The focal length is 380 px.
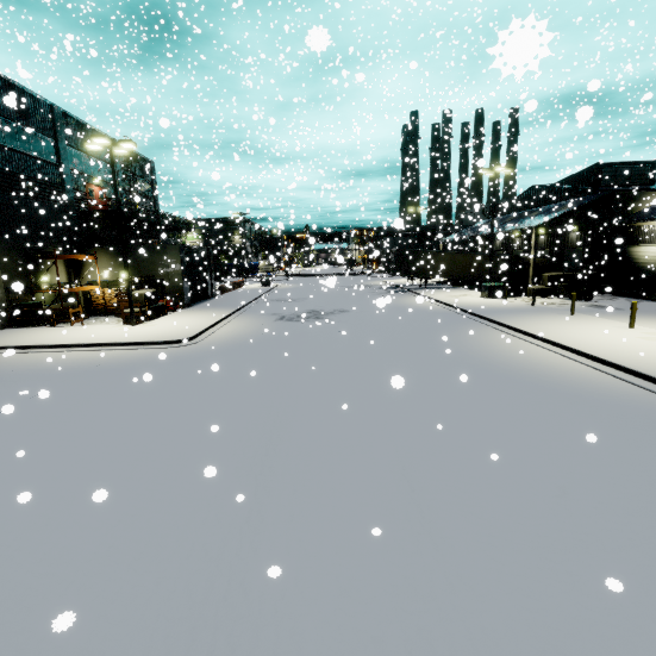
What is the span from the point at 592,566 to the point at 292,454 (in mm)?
4796

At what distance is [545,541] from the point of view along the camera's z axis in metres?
5.04

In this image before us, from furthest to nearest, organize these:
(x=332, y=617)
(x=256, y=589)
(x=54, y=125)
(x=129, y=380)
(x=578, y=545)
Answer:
(x=54, y=125), (x=129, y=380), (x=578, y=545), (x=256, y=589), (x=332, y=617)

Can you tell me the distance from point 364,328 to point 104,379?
1248cm

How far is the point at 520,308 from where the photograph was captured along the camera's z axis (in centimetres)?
2394

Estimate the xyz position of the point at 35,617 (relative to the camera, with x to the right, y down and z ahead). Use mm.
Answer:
(-3195, 3158, 4057)

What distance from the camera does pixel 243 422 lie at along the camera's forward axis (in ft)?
29.4

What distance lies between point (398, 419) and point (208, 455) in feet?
13.9

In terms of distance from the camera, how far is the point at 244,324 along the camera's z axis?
22.8 m

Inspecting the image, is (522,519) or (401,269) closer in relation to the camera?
(522,519)

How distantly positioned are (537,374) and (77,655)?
40.4 ft

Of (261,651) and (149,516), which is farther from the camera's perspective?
(149,516)

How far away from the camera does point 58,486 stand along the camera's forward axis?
6.51m

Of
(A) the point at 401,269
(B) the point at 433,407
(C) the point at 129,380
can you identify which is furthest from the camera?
(A) the point at 401,269

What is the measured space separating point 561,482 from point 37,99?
3545 cm

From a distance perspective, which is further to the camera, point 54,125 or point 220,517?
point 54,125

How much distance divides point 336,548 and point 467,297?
1150 inches

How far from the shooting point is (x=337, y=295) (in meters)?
38.3

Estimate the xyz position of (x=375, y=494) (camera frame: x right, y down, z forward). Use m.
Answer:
(0.76, 2.67, 6.09)

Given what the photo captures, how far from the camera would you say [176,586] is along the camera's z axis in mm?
4417

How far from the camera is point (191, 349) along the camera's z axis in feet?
54.7

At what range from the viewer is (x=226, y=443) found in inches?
312

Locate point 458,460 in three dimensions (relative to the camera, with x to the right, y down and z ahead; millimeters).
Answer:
(2416, 2453, 7078)
